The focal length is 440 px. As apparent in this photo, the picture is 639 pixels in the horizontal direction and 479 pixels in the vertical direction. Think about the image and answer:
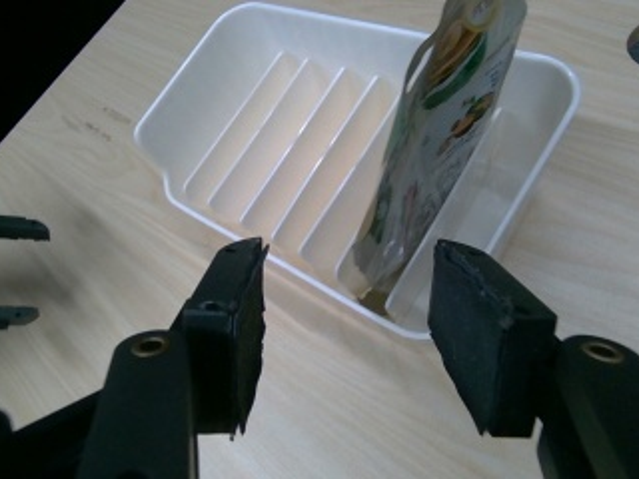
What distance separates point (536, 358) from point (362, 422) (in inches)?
8.01

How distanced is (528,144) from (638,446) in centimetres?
23.3

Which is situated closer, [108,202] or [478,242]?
[478,242]

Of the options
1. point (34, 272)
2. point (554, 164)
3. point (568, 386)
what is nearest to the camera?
point (568, 386)

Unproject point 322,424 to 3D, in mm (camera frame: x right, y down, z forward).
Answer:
(2, 111, 260)

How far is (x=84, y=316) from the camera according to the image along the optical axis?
35.3 centimetres

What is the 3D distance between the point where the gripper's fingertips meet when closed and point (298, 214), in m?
0.146

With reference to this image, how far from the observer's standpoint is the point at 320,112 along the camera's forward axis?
278 mm

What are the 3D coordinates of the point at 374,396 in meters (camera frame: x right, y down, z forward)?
(0.032, 0.093, 0.258)

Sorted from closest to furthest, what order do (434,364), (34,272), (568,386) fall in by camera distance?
(568,386) < (434,364) < (34,272)

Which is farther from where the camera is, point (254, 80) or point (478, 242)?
point (254, 80)

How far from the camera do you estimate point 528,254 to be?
26.1 centimetres

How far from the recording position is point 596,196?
26.2 centimetres

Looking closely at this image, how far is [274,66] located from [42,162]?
308 millimetres

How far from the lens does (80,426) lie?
0.204ft

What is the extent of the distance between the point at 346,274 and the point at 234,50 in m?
0.184

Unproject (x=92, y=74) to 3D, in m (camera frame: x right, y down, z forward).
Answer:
(-0.261, -0.190, 0.488)

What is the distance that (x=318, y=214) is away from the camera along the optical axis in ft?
0.864

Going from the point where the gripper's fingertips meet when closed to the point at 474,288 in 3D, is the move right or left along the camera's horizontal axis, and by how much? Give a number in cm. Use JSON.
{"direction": "right", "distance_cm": 2.4}

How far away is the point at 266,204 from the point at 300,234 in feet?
0.097

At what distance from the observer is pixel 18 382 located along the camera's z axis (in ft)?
1.144

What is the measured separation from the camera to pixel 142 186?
390 millimetres

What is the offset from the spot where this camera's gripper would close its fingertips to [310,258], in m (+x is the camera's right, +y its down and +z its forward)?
(-0.010, 0.004, 0.135)

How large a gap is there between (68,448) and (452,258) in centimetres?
7.7

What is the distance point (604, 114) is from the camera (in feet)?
0.918

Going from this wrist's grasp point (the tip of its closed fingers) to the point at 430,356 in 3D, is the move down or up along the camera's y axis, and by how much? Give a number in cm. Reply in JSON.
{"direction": "down", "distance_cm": 6.2}

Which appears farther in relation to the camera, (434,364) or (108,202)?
(108,202)
